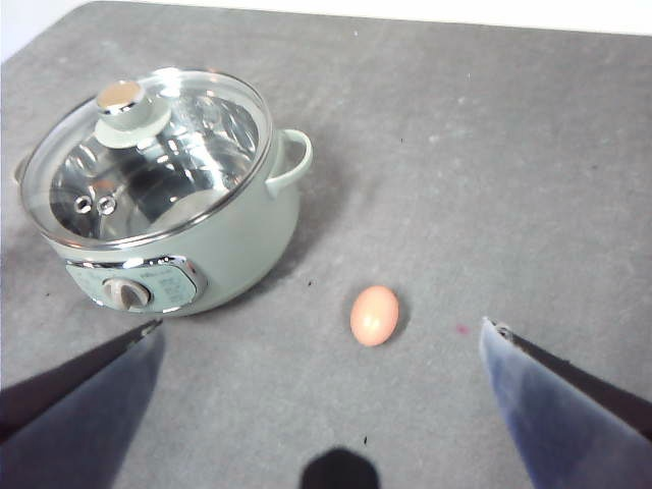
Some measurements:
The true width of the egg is 45 millimetres.
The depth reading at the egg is 410 millimetres.
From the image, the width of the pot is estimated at 224 millimetres.
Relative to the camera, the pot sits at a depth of 421 millimetres.
